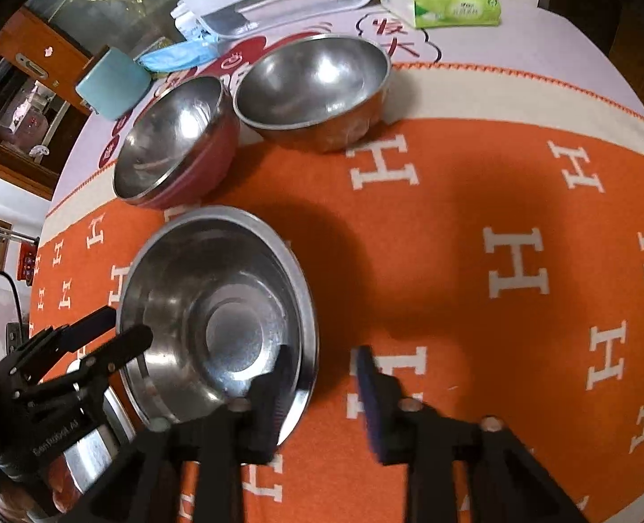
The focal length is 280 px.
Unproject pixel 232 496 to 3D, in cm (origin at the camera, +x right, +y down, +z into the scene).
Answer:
(-2.0, 5.1, 4.1)

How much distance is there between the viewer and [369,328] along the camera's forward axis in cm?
15.6

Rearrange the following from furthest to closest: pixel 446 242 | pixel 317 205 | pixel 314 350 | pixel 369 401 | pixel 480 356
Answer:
1. pixel 317 205
2. pixel 446 242
3. pixel 480 356
4. pixel 314 350
5. pixel 369 401

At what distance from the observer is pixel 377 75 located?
0.474 feet

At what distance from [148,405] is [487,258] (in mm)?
240

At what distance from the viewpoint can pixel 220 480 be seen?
44 mm

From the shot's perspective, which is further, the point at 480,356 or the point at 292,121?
the point at 292,121

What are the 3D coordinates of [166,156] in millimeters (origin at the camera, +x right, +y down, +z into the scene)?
(-137, -95, 200)

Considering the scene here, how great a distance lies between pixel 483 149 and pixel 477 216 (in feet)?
0.188

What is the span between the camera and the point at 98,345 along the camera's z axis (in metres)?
0.219

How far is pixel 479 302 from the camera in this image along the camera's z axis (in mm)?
142

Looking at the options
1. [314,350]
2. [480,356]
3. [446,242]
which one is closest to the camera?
[314,350]

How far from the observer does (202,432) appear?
0.061 m

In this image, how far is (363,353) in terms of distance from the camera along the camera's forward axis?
0.358ft

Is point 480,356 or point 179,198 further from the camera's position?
point 179,198

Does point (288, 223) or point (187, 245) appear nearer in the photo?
point (187, 245)

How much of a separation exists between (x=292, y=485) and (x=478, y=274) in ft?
0.609

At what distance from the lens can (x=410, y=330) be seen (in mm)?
149

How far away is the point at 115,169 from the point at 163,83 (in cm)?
27.6

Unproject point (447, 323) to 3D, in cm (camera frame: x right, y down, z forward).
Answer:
(7.3, 3.5, 14.4)

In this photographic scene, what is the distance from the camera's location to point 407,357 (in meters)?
0.145

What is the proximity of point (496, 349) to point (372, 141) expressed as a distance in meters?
0.165

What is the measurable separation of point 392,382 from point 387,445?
0.100ft
